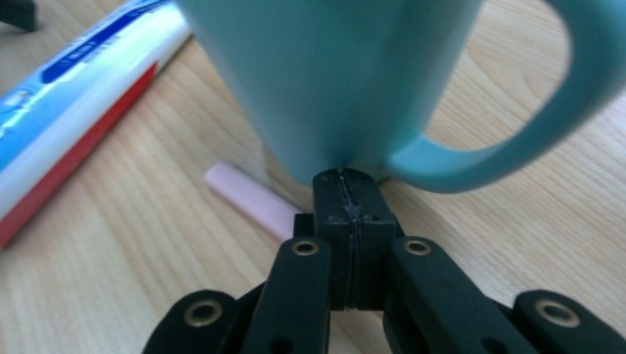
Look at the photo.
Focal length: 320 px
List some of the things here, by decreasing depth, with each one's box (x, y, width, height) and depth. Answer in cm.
toothpaste tube: [0, 0, 190, 248], 13.4 cm
pink chalk stick: [204, 162, 97, 78], 13.1 cm
black plastic part: [313, 168, 86, 142], 9.2 cm
light blue mug: [177, 0, 449, 192], 7.1 cm
black plastic part: [241, 237, 90, 117], 6.3 cm
black plastic part: [512, 291, 114, 63], 6.3 cm
black plastic part: [390, 236, 146, 118], 6.2 cm

